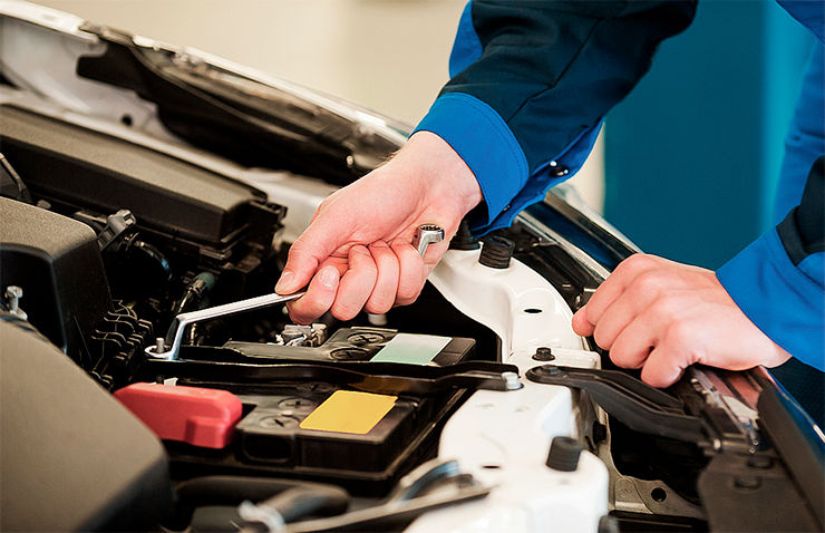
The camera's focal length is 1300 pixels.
Input: Is the metal bracket at 341,374 more distant from the camera than 170 centimeters?
Output: nope
Input: Is the jacket cuff at 481,148 more distant from the camera than 40 centimeters?
Output: yep
Input: Is the wrench at 255,302 more distant from the camera than 40 centimeters?
Output: yep
Input: Is the red battery terminal cover at 184,413 more distant from the camera than 100 centimeters?
Output: nope
Input: Is point 79,264 more distant from the camera than 100 centimeters?
Output: nope
Input: Is the car battery at 329,414 more distant from the camera than 60 centimeters?
Output: yep
Input: does point 547,239 exceed 300 centimeters in distance from the camera
Output: nope
Input: Next, the distance between the car battery at 329,414 and the red battery terminal cover at 184,413. Use centimetres.
Output: 8.5 centimeters
